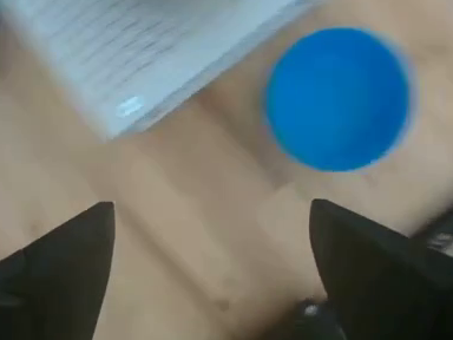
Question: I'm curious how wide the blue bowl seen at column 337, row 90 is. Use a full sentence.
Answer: The width of the blue bowl seen at column 337, row 90 is 4.8 in.

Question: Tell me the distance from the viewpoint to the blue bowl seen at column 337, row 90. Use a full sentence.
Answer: Along the camera's viewing axis, the blue bowl seen at column 337, row 90 is 13.8 in out.

